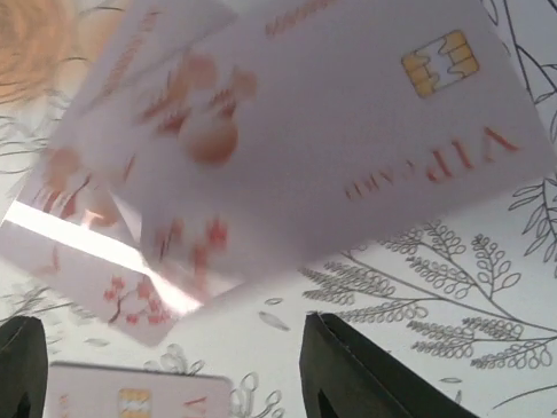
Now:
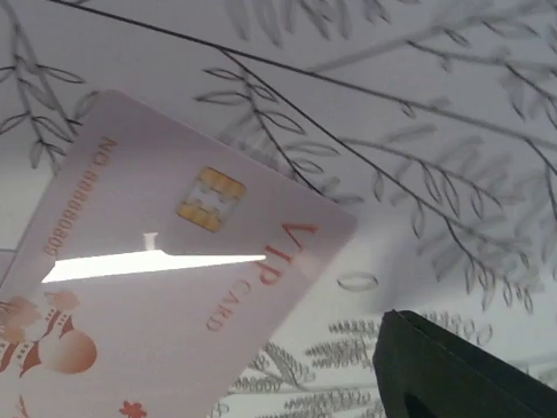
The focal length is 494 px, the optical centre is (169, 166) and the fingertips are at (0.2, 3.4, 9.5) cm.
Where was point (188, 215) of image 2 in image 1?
[409, 67]
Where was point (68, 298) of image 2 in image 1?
[249, 84]
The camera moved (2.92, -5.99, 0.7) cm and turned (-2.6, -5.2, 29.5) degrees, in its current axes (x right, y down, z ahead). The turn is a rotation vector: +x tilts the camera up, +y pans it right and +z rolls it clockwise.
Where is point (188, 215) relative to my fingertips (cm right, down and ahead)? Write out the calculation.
Match in image 1: (409, 67)
Lens distortion: small
With the camera's turn undone = (409, 67) rotated by (2.6, 5.2, -29.5) degrees = (377, -84)
Shift in y = -84 - 215 = -299 px
Pixels from centre = -84 - 166 = -250 px
Depth = (focal length * move down - pixels from centre * move ahead) / shift = (494 * (-5.99) - (-250) * 0.7) / (-299) = (-2959.06 - (-175)) / (-299) = -2784.06 / (-299) = 9.3 cm
Right of the camera = (x - centre x) * depth / focal length = (188 - 169) * 9.3 / 494 = 0.4 cm
Down from the camera = (y - centre y) * depth / focal length = (215 - 166) * 9.3 / 494 = 0.9 cm
From the fingertips = (right, down, depth) - fingertips = (0.4, 0.9, 9.3) - (0.2, 3.4, 9.5) = (0.2, -2.5, -0.2) cm
Would closing now pinch that exact spot? no
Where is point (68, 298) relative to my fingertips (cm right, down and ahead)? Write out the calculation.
Match in image 1: (249, 84)
Lens distortion: small
With the camera's turn undone = (249, 84) rotated by (2.6, 5.2, -29.5) degrees = (237, 19)
Shift in y = 19 - 298 = -279 px
Pixels from centre = 19 - 166 = -147 px
Depth = (focal length * move down - pixels from centre * move ahead) / shift = (494 * (-5.99) - (-147) * 0.7) / (-279) = (-2959.06 - (-102.9)) / (-279) = -2856.16 / (-279) = 10.2 cm
Right of the camera = (x - centre x) * depth / focal length = (68 - 169) * 10.2 / 494 = -2.1 cm
Down from the camera = (y - centre y) * depth / focal length = (298 - 166) * 10.2 / 494 = 2.7 cm
From the fingertips = (right, down, depth) - fingertips = (-2.1, 2.7, 10.2) - (0.2, 3.4, 9.5) = (-2.3, -0.7, 0.7) cm
Would closing now pinch that exact spot? maybe
